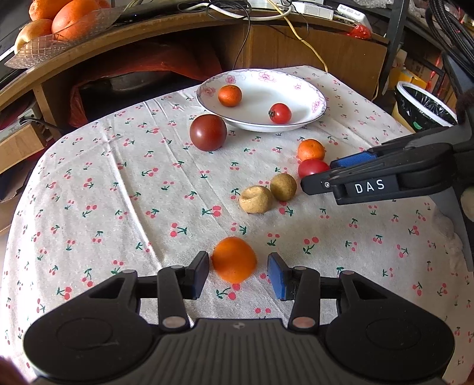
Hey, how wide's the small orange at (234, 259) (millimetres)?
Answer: The true width of the small orange at (234, 259) is 30 mm.
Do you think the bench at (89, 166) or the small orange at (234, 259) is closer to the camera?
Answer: Comparing the bench at (89, 166) with the small orange at (234, 259), the nearer to the camera is the small orange.
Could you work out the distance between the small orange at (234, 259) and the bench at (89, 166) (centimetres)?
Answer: The small orange at (234, 259) and the bench at (89, 166) sit about 22.2 cm from each other.
